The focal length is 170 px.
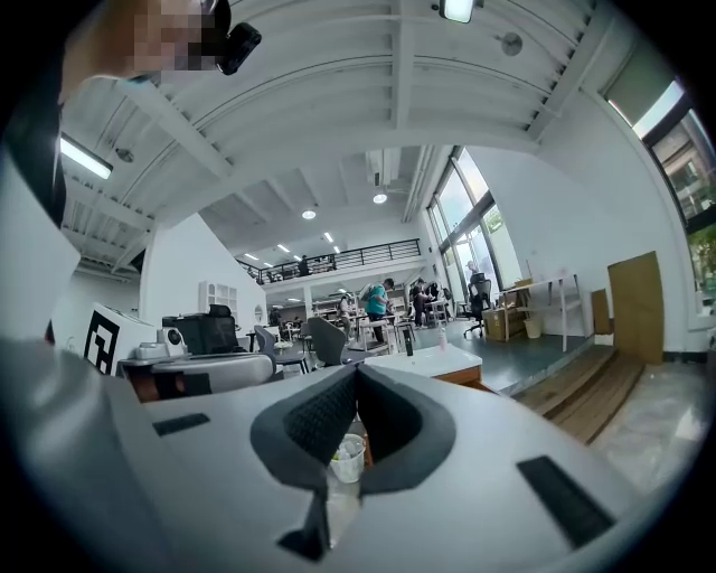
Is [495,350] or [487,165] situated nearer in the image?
[495,350]

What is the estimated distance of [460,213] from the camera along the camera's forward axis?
4025mm

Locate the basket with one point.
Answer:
(347, 456)

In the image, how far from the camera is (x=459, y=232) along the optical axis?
13.610ft

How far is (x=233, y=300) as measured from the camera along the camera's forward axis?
3727 mm

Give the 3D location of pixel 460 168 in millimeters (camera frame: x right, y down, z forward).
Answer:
(2620, -2973, 3425)

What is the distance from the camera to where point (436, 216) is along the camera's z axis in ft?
18.09

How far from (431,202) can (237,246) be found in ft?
28.80

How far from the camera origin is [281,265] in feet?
24.01

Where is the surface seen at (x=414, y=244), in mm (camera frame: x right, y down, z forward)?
(2416, -1711, 6904)

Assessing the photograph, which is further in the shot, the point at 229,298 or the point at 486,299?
the point at 229,298

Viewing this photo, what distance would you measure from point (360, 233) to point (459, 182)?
4.37 metres

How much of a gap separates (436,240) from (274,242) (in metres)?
6.80

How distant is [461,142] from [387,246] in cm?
571.0

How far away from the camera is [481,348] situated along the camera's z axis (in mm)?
2054

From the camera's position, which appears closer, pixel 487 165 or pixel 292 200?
pixel 487 165

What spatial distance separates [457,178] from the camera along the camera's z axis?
3703 millimetres

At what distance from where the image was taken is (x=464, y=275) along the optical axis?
14.637 feet
